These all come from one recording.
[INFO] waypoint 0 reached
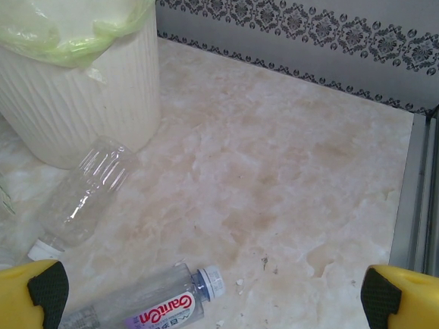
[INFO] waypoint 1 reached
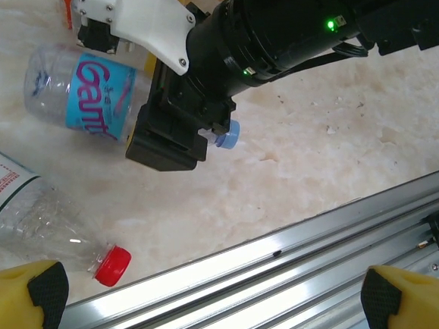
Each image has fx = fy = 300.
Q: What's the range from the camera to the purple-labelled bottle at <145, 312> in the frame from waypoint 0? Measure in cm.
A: Approximately 26.2 centimetres
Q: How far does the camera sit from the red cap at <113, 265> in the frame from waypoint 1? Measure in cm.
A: Approximately 24.3 centimetres
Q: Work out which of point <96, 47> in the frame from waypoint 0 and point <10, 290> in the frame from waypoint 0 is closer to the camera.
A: Point <10, 290> in the frame from waypoint 0
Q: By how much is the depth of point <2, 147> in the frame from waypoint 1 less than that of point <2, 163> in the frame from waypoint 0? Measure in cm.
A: 16.4 centimetres
